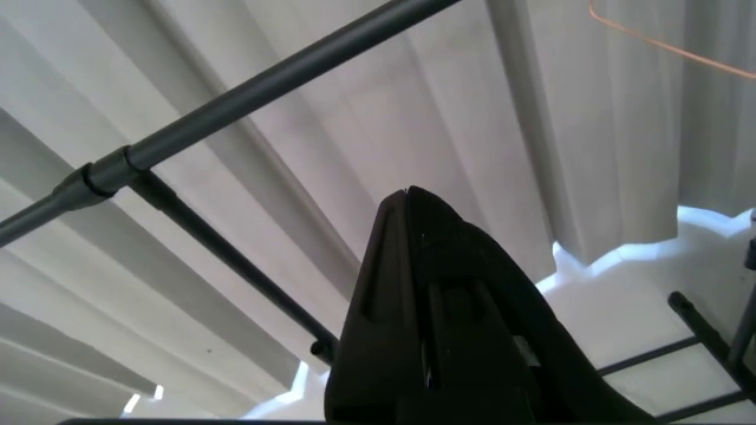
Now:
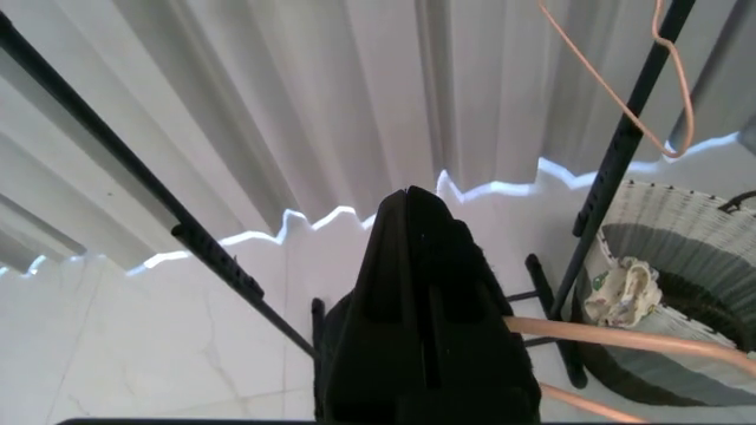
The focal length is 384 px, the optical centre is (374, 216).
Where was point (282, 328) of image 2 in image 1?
out of view
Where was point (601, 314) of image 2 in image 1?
out of view
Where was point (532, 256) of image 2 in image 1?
[676, 295]
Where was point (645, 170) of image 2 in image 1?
out of view
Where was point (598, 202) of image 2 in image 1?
out of view
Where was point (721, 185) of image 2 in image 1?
out of view
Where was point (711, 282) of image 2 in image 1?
out of view
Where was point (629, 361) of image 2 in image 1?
out of view
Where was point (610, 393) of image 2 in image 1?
out of view
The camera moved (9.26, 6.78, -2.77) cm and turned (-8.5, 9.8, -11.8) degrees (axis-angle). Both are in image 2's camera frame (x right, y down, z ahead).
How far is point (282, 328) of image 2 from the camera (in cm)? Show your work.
Same point in image 1: out of view, so can't triangulate
Depth by eye ≈ 93.7 cm
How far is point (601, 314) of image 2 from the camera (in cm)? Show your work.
Same point in image 1: out of view, so can't triangulate
Depth by eye ≈ 74.6 cm
